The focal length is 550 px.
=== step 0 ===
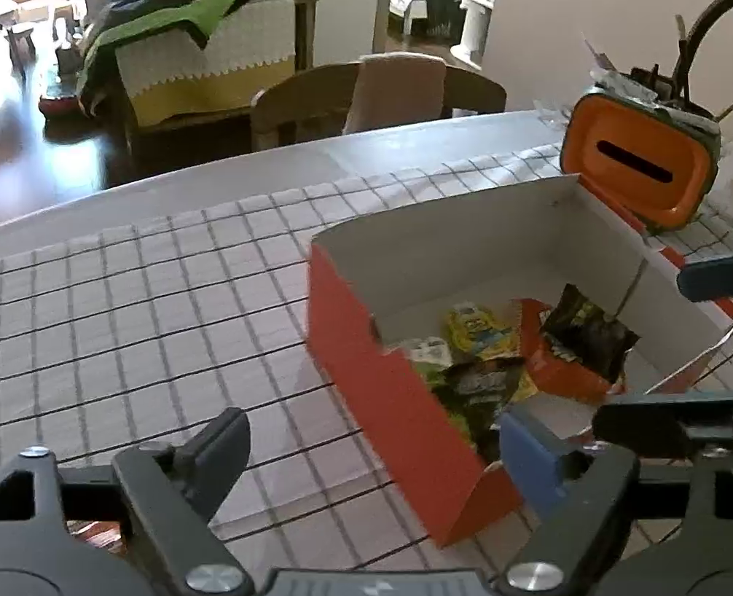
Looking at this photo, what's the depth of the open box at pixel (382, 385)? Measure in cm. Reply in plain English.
The open box at pixel (382, 385) is at a depth of 33.6cm.
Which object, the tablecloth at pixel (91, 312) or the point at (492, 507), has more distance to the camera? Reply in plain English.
Seen from the camera, of the tablecloth at pixel (91, 312) and the point at (492, 507) the further one is the tablecloth at pixel (91, 312).
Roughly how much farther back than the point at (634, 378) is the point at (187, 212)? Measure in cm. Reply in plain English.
The distance from the camera to the point at (187, 212) exceeds that to the point at (634, 378) by 12.1cm.
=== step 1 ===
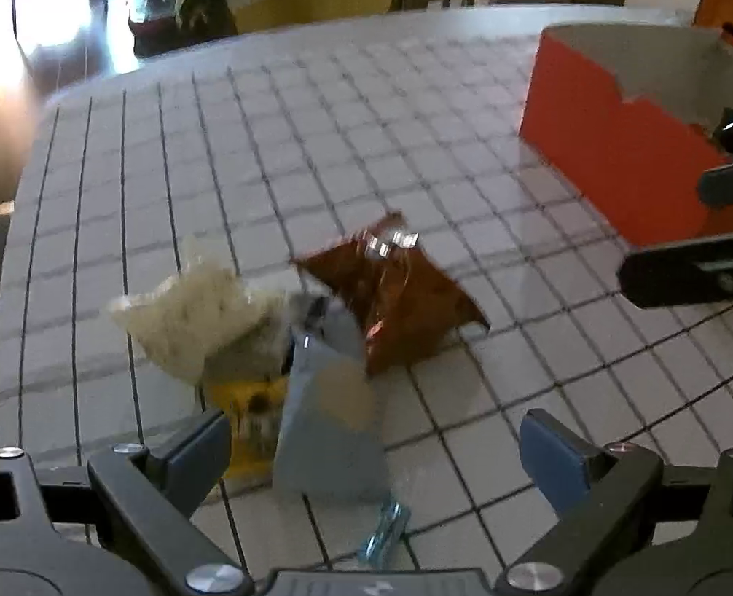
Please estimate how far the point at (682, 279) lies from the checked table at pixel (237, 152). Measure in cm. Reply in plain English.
A straight line from the point at (682, 279) to the checked table at pixel (237, 152) would be 38.0cm long.
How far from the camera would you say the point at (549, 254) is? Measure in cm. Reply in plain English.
The point at (549, 254) appears at a camera distance of 37.4cm.
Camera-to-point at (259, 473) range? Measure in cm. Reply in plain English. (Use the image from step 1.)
The point at (259, 473) sits 26.7cm from the camera.
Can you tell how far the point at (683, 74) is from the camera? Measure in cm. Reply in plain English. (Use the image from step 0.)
The photo places the point at (683, 74) at a depth of 57.1cm.
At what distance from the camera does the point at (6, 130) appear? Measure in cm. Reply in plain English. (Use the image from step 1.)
The point at (6, 130) has a depth from the camera of 192.6cm.
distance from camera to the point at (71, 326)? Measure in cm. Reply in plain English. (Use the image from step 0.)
The distance from the camera to the point at (71, 326) is 43.5cm.
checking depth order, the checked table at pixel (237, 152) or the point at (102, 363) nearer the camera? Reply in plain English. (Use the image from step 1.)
Of the two, the checked table at pixel (237, 152) and the point at (102, 363), the one nearest the camera is the point at (102, 363).
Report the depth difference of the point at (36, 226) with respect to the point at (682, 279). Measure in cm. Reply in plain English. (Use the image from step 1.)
From the camera, the point at (36, 226) is more distant than the point at (682, 279) by 24.3cm.
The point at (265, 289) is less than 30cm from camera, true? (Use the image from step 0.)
No.
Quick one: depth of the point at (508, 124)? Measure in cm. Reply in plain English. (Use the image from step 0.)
As far as I can tell, the point at (508, 124) is 78.8cm from the camera.
